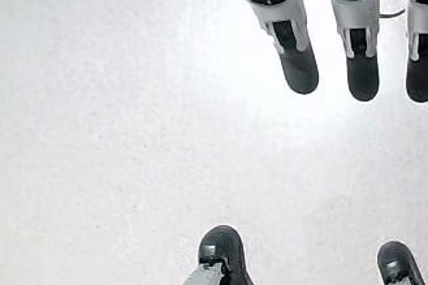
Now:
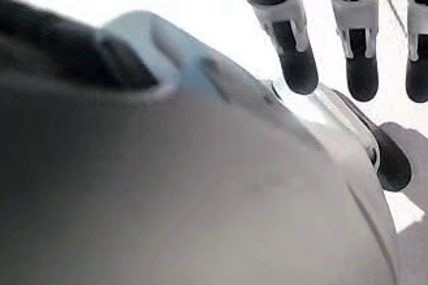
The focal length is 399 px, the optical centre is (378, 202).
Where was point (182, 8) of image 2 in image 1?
[307, 131]
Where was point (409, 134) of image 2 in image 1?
out of view
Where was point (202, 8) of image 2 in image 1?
[322, 137]
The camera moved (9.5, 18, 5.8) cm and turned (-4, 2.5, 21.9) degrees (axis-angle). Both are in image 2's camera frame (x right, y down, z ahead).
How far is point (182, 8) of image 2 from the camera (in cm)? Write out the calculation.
Match in image 1: (307, 131)
Lens distortion: too large to triangulate
Estimated depth ≈ 60.0 cm
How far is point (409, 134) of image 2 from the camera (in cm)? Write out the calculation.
Match in image 1: out of view, so can't triangulate
Estimated depth ≈ 62.9 cm
